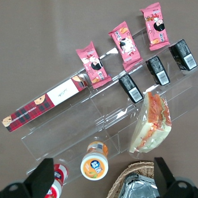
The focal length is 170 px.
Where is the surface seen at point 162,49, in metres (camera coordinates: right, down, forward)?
(0.197, -0.154, 0.515)

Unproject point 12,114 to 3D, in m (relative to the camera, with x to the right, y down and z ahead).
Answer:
(-0.226, 0.041, 0.471)

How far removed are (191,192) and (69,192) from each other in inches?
23.92

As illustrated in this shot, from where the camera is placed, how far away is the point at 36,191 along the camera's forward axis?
0.371ft

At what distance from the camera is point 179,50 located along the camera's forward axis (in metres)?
0.386

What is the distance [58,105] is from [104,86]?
160mm

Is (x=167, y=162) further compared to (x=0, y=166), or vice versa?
(x=0, y=166)

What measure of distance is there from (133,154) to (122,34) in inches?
15.02

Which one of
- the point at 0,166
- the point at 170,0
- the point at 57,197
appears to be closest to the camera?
the point at 57,197

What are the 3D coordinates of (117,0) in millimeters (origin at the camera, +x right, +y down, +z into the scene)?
(56, -301, 517)

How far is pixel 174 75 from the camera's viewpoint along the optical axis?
1.725 feet

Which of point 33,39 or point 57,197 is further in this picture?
point 33,39

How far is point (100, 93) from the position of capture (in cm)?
55.3

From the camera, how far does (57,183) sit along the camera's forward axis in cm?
36.7

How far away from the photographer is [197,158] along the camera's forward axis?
55.1cm

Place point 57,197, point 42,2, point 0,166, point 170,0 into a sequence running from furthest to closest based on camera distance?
1. point 0,166
2. point 42,2
3. point 170,0
4. point 57,197

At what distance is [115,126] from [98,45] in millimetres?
264

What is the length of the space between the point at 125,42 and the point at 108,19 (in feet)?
0.379

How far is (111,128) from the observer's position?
22.15 inches

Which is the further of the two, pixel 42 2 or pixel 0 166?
pixel 0 166

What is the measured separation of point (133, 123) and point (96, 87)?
6.89 inches

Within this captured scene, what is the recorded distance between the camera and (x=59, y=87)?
1.480 ft

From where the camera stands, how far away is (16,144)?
1.967 feet
